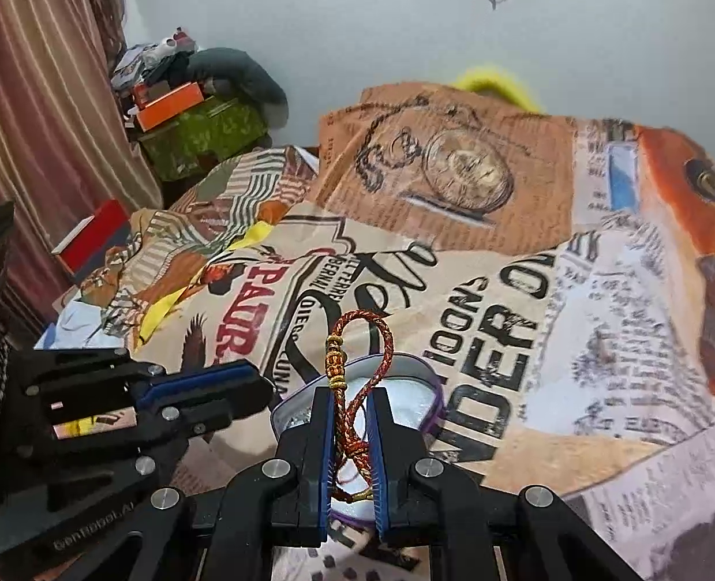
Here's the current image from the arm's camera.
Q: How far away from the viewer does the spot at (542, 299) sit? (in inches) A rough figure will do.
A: About 10 in
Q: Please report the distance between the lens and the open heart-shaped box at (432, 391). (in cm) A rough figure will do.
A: About 19 cm
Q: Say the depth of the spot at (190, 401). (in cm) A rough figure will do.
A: About 12 cm
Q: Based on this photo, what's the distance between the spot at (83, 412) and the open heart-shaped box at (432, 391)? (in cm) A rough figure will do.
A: About 18 cm
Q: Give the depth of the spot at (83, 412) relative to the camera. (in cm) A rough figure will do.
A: About 12 cm
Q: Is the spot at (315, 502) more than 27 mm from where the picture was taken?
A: Yes
